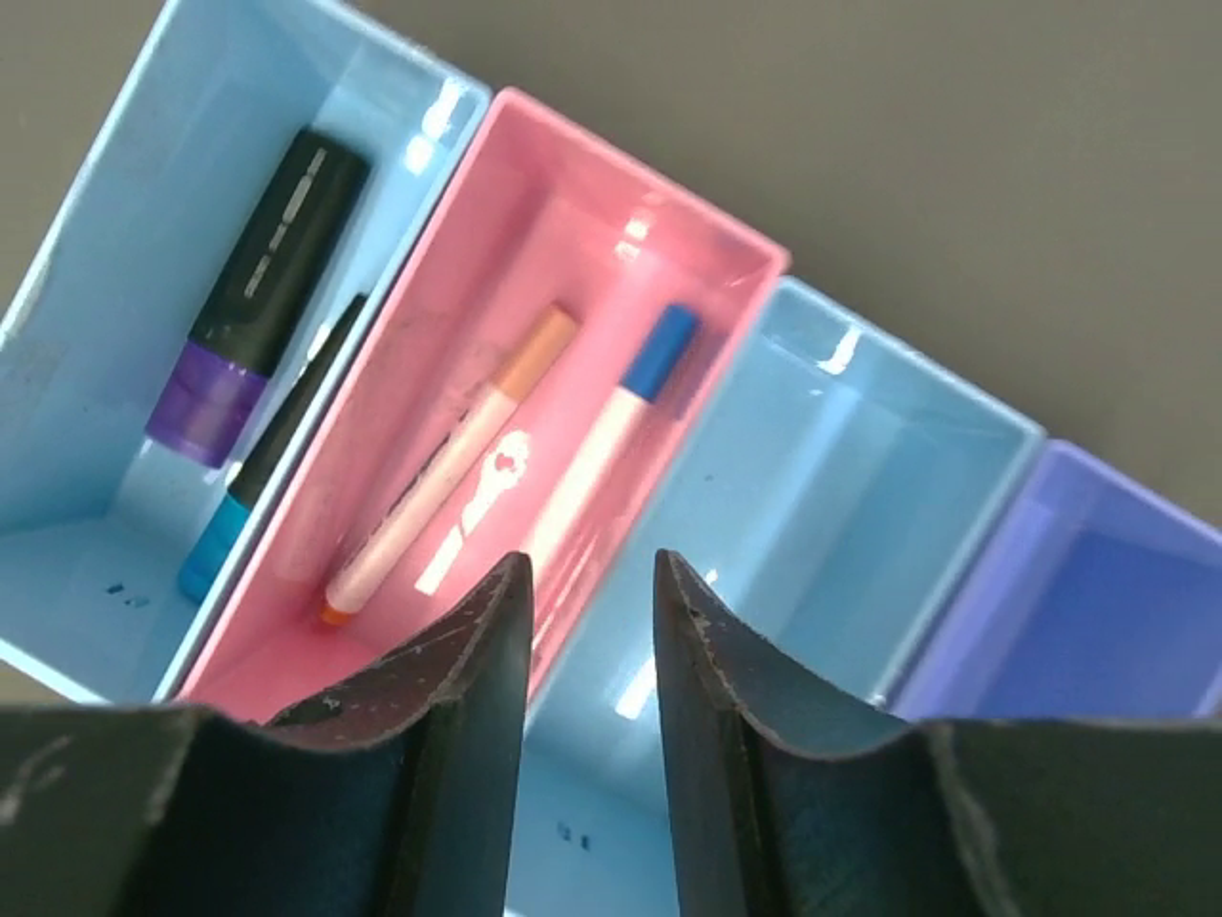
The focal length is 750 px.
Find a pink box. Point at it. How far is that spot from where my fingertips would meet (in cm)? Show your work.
Where the fingertips would meet: at (592, 566), depth ≈ 14.9 cm
Pink box: at (556, 213), depth ≈ 23.2 cm
Forward = object depth - fingertip depth = 23.2 - 14.9 = 8.3 cm
Right of the fingertips ≈ -1.3 cm
Down from the fingertips ≈ -9.8 cm
Total distance = √(forward² + right² + down²) = √(8.3² + (-1.3)² + (-9.8)²) = 12.9 cm
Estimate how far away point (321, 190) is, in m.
0.220
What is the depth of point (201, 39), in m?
0.174
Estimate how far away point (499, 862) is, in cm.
9.9
